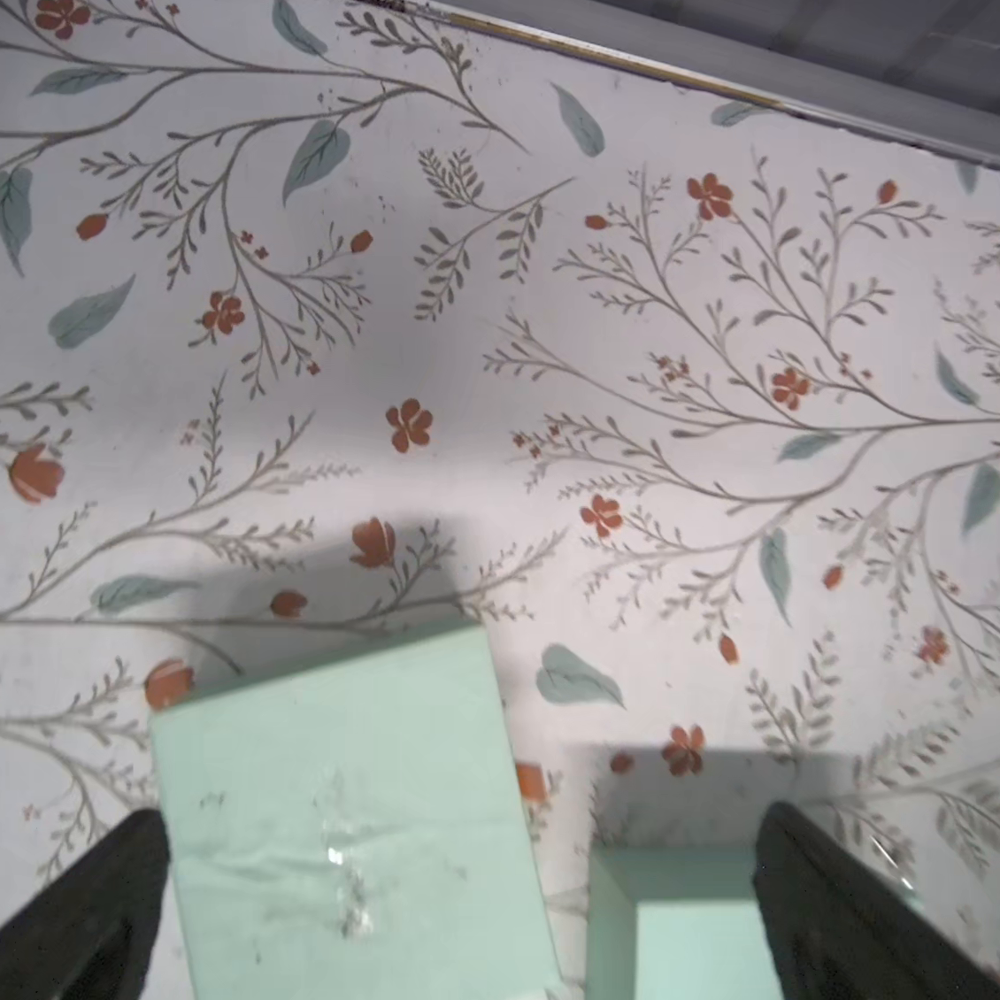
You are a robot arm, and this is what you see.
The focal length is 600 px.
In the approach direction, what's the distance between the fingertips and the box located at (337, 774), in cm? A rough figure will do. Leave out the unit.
5
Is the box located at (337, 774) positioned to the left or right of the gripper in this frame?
left
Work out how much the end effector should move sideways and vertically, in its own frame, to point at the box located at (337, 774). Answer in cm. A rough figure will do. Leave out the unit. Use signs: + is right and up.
[-3, -4]
